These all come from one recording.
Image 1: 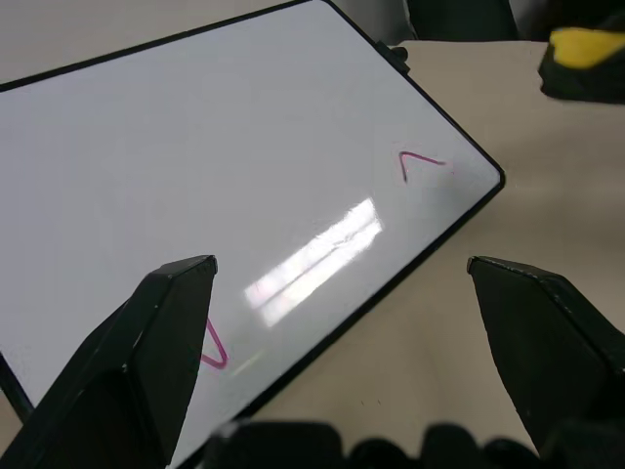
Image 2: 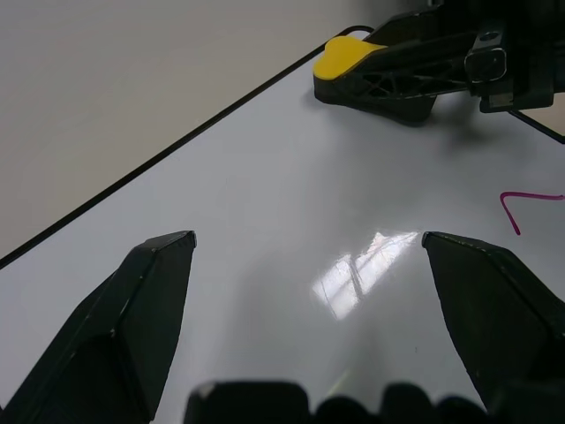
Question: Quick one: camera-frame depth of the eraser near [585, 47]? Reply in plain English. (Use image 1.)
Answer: Estimated at 6.8 inches.

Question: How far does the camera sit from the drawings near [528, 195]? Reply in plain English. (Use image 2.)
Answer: Somewhere near 7.2 inches.

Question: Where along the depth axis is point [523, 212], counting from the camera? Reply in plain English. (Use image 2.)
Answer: I'd estimate 7.0 inches.

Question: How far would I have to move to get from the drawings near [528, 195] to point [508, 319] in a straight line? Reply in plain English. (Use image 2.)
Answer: It comes to 5.7 inches.

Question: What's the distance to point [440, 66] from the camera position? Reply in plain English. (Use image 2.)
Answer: 5.7 inches or so.

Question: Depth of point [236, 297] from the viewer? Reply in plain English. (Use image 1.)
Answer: Its depth is about 7.1 inches.

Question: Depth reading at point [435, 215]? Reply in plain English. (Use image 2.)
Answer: Close to 7.0 inches.

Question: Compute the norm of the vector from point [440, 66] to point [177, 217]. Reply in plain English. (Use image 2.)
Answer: Just about 5.4 inches.

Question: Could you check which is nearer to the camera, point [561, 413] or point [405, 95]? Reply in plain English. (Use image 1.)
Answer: Point [561, 413] is the nearer one.

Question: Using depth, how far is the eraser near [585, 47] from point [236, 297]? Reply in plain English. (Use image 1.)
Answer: roughly 7.7 inches

